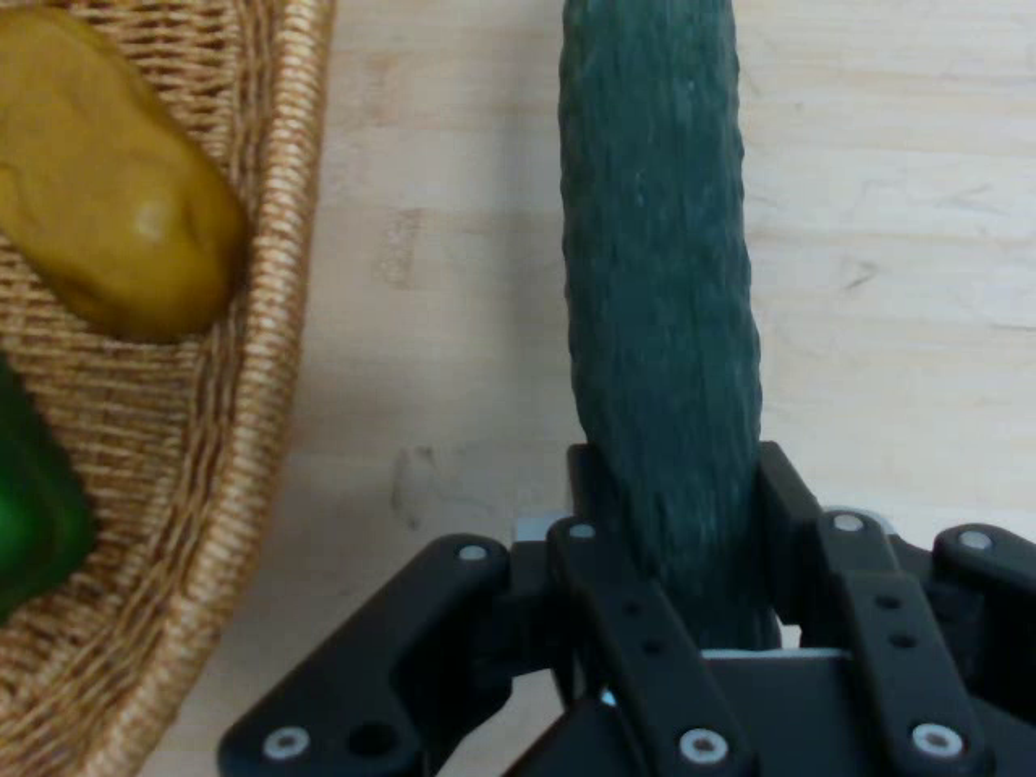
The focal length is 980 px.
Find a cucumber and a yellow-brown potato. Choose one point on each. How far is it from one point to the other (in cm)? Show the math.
Cucumber: pixel (662, 309), depth ≈ 17.8 cm
Yellow-brown potato: pixel (114, 180), depth ≈ 21.7 cm
Difference in the image plane ≈ 11.9 cm
Depth difference = 21.7 - 17.8 = 3.9 cm
Straight-line distance = √(difference in the image plane² + depth difference²) = √(11.9² + 3.9²) = 12.5 cm
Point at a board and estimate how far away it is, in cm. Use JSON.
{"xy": [907, 243], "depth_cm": 26.8}
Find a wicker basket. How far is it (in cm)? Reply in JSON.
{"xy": [245, 421], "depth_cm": 18.9}
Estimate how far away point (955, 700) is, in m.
0.10
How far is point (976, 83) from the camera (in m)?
0.28
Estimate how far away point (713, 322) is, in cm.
17.8
